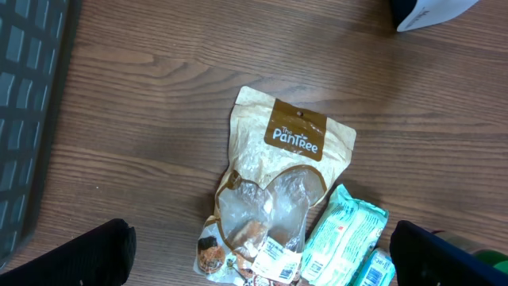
Which half of the photo should I crop off to remove the white barcode scanner, left or right?
Right.
If someone said the camera shows the teal packet seen at x=346, y=233 on the gripper's right, would you disagree or agree?
Agree.
Turn this photo upside down. Is the white barcode scanner then to the left or right of the gripper?
Left.
